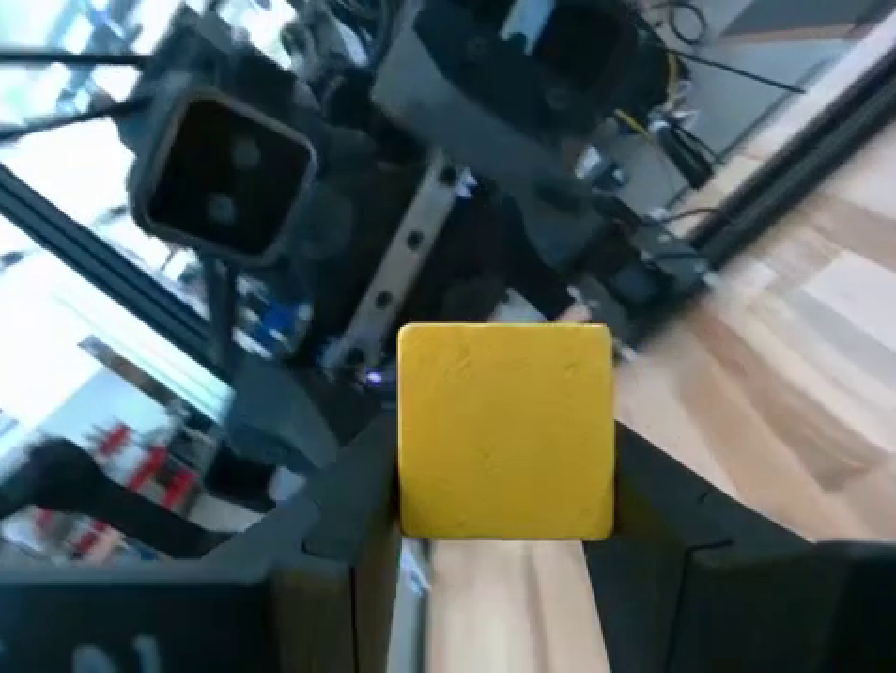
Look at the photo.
[request] Is the yellow bar block's width under 1.6 centimetres? Reply YES or NO.
[reply] NO
[request] Depth reading at the yellow bar block (cm)? Roughly is fine. Write numbers in words.
[reply] Nine centimetres
